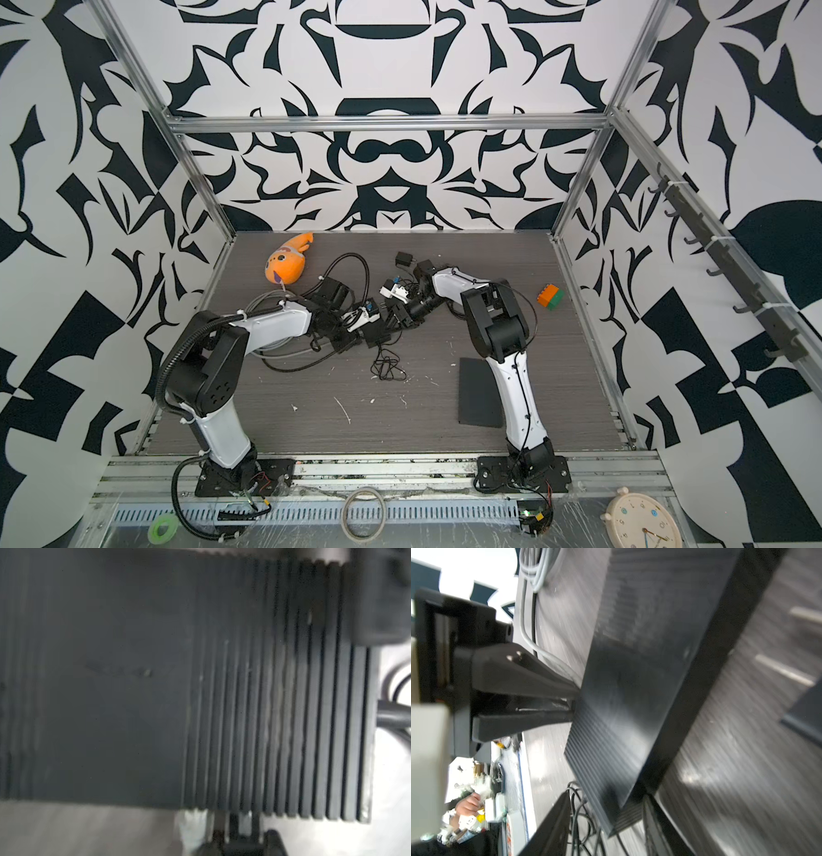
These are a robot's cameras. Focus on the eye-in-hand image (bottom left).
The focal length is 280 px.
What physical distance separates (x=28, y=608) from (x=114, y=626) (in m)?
0.025

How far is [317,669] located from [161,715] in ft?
0.144

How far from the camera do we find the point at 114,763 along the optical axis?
8.0cm

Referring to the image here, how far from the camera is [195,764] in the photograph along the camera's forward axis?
77 mm

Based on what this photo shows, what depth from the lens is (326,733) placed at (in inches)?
2.82

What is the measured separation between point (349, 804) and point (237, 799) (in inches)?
1.20

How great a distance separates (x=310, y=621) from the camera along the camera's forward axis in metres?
0.072

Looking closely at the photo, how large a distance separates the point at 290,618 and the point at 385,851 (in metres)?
0.090

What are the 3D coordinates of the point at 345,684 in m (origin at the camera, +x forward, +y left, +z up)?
(0.071, -0.038, 0.005)

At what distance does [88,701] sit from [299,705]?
0.192ft

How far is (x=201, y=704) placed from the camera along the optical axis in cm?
7.7

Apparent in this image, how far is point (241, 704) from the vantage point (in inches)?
2.93

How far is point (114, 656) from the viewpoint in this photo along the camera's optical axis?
81mm

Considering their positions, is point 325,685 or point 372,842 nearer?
point 325,685

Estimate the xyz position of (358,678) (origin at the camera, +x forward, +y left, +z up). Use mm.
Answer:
(70, -42, 6)

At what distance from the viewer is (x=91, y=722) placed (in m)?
0.081

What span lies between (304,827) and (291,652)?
6.4cm

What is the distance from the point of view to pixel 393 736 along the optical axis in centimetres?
9.5

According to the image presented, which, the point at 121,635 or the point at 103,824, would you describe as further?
the point at 103,824

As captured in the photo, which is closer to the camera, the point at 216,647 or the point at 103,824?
the point at 216,647

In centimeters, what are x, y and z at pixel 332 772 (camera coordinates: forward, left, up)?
(7.2, -3.5, -1.8)
